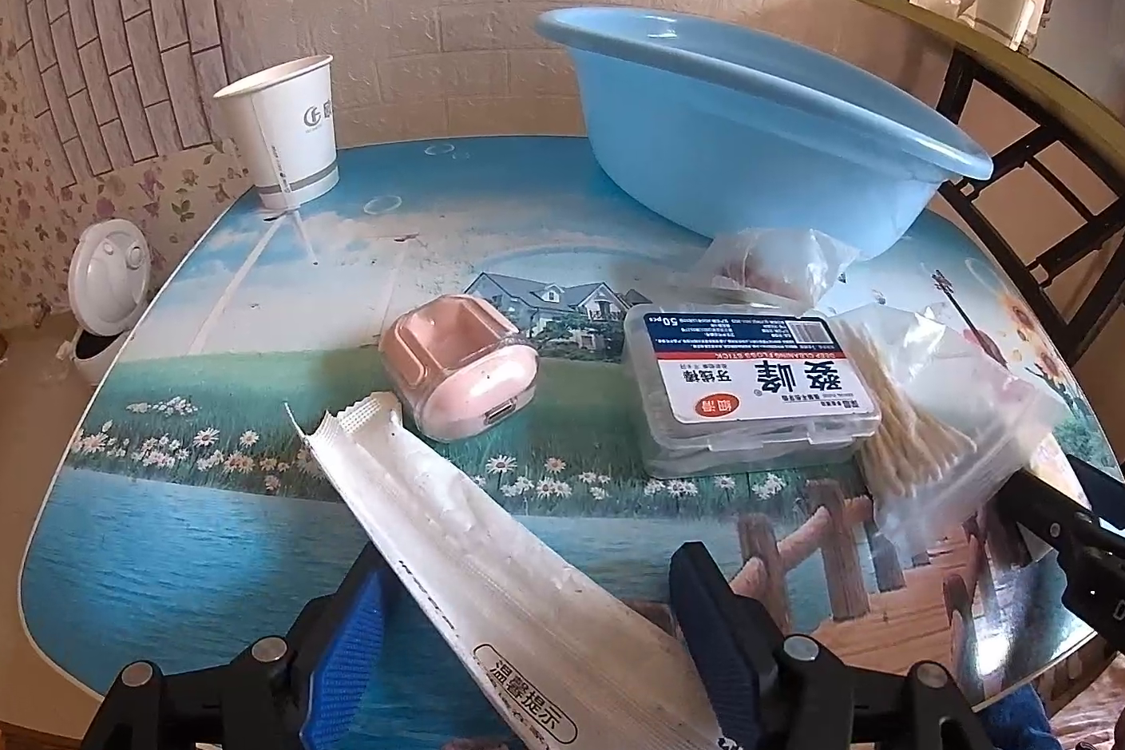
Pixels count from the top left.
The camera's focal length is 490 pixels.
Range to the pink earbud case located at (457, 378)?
Estimated at 13.0 centimeters.
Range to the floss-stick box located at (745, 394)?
Estimated at 12.9 centimeters.
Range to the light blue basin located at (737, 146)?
Estimated at 15.7 centimeters.
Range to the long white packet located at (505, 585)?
Estimated at 11.5 centimeters.
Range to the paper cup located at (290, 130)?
Estimated at 21.2 centimeters.
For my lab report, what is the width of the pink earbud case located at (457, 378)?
Something like 3.9 centimeters.
